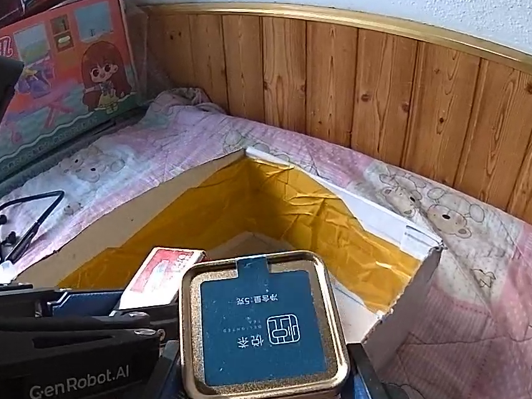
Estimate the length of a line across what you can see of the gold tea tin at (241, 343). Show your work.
Physical span ≈ 4.7 cm
Endpoints: (181, 351), (342, 332)
Apparent span = √((342 − 181)² + (351 − 332)²) = 162 px
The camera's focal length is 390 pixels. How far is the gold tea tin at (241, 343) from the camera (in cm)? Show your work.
Depth = focal length × physical span ÷ apparent span = 390 × 4.7 ÷ 162 = 11.3 cm
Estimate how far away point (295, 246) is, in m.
0.407
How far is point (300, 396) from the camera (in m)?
0.100
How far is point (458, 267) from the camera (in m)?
0.403
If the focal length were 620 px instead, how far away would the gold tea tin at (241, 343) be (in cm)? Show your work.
Depth = focal length × physical span ÷ apparent span = 620 × 4.7 ÷ 162 = 18.0 cm
